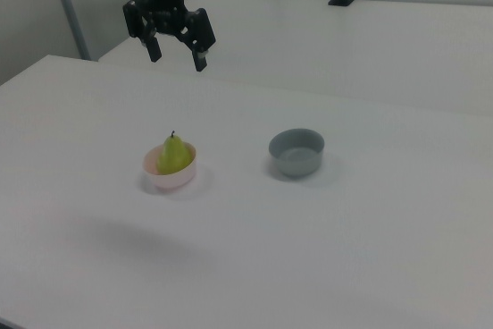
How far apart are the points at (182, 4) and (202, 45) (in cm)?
6.7
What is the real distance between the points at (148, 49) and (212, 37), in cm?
12.5
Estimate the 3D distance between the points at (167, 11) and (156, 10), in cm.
2.5
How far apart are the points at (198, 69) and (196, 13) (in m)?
0.099
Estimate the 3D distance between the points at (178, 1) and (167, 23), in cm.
3.9
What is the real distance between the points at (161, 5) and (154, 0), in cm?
1.3
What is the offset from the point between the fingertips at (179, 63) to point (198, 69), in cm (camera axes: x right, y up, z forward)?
3.6, -1.3, -3.1
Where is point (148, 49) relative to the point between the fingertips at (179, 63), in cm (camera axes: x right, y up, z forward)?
-4.9, 2.2, -0.2
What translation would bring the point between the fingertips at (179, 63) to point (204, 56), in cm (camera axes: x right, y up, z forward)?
4.5, 0.6, -4.0
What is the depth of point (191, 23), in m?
0.799
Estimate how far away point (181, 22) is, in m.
0.812
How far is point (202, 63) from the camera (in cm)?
85.2
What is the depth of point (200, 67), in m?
0.859
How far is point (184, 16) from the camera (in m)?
0.808
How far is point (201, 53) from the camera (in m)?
0.841
